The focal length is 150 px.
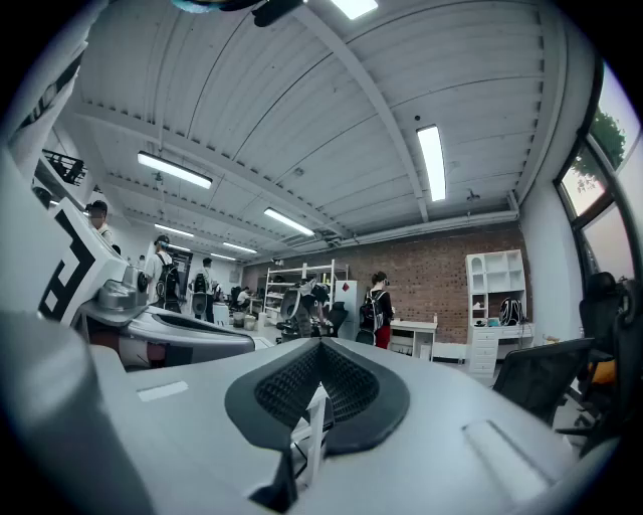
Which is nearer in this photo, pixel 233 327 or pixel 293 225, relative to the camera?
pixel 293 225

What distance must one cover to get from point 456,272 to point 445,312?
75.9 cm

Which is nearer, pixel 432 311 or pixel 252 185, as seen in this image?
pixel 252 185

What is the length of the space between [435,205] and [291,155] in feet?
8.497

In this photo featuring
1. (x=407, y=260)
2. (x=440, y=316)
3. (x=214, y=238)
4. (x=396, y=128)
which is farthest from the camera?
(x=214, y=238)

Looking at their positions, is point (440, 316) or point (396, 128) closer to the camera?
point (396, 128)

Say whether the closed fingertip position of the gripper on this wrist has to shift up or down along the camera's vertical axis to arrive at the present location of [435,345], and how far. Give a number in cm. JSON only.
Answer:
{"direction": "down", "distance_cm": 147.8}

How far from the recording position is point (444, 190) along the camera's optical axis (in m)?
1.525

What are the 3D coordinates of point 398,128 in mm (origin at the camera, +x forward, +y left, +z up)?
(1076, -721, 1258)

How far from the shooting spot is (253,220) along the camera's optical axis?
364.1 centimetres

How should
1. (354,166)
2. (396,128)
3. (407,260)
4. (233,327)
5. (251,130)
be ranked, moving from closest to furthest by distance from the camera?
(396,128), (251,130), (354,166), (407,260), (233,327)

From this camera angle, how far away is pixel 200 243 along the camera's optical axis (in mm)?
4773

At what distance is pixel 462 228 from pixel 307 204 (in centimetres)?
305.1

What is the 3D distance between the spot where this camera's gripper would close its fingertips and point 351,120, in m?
1.900

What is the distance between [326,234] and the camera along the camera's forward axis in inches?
157.99

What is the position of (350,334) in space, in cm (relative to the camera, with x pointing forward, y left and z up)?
(280.6, -55.3, -144.0)

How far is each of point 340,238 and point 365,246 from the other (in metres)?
0.655

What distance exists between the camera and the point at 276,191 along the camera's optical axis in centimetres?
231.7

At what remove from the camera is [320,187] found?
236.0 centimetres

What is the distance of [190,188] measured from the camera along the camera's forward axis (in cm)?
222.3

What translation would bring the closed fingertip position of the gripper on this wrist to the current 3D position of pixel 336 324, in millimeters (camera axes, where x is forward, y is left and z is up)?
(2478, -257, -1068)

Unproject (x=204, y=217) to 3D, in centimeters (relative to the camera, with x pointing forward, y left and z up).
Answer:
(340.4, 314.7, 116.7)

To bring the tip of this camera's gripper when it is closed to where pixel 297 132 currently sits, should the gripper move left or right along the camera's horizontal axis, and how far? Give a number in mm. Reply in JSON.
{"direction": "left", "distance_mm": 264}

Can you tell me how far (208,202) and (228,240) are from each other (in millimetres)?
2357

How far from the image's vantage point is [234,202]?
2.811m

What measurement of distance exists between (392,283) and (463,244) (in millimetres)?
1606

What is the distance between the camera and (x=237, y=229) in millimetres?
4102
